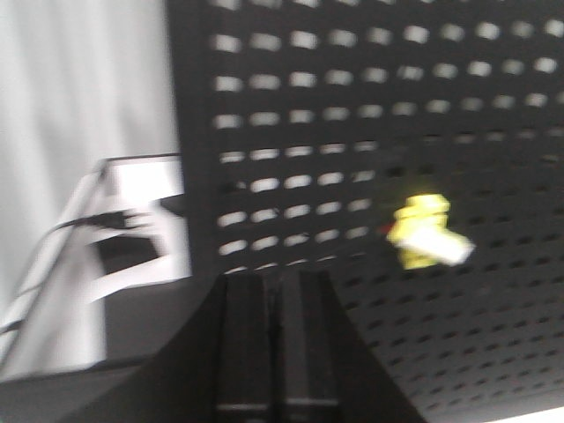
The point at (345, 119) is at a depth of 195 mm.
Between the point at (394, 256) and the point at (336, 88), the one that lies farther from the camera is the point at (394, 256).
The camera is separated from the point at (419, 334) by 259 mm.
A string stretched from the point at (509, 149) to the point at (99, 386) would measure 273 mm.
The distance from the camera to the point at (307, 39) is 178 mm.
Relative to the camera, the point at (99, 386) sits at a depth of 274 mm.
